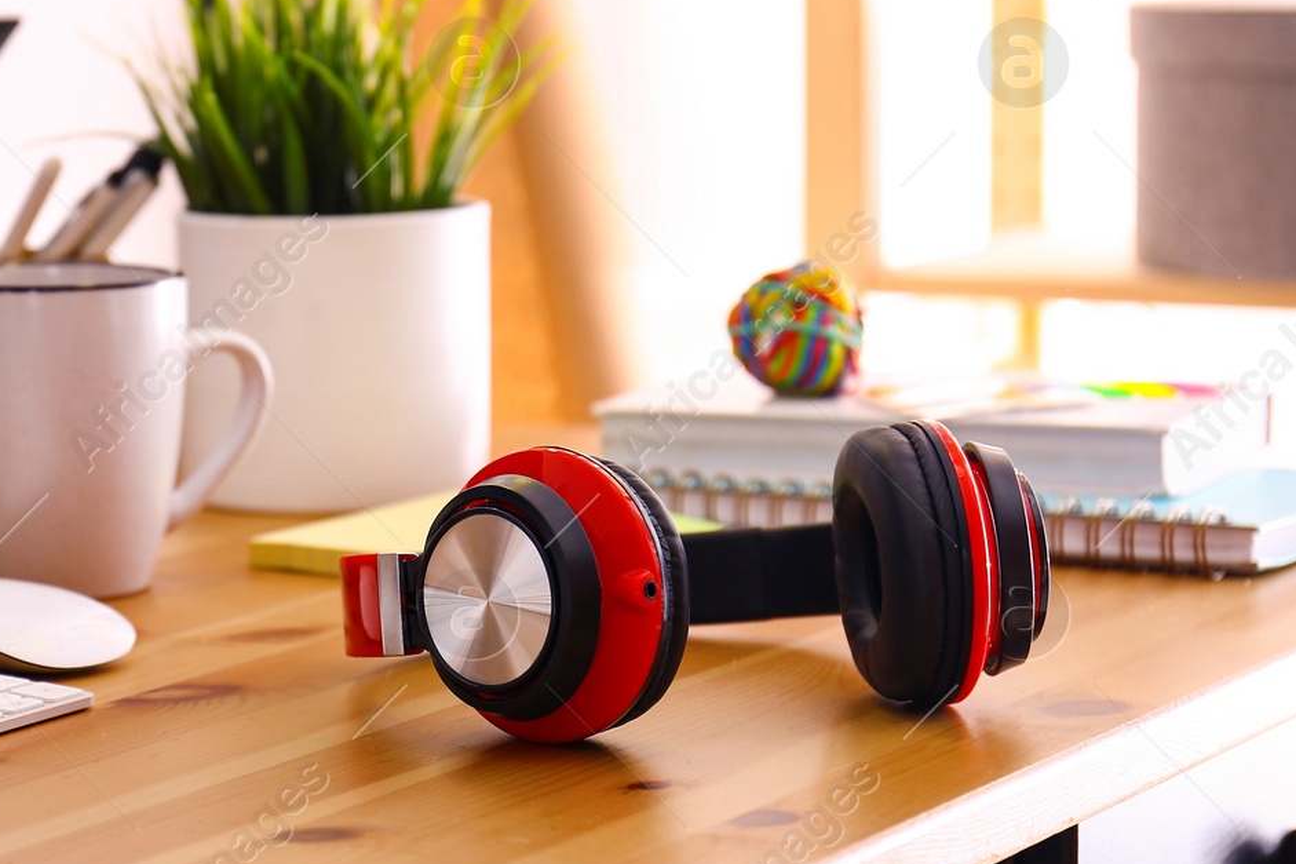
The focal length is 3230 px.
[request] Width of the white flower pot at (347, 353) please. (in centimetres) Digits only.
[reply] 10.8
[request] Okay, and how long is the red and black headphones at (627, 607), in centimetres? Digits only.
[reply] 18.5
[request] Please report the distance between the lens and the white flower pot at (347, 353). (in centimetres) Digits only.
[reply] 116.5
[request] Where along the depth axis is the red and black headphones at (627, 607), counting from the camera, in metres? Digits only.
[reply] 0.833
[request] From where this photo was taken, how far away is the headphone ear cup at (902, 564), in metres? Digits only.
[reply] 0.861
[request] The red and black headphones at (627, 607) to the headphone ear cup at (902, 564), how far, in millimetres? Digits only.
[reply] 82
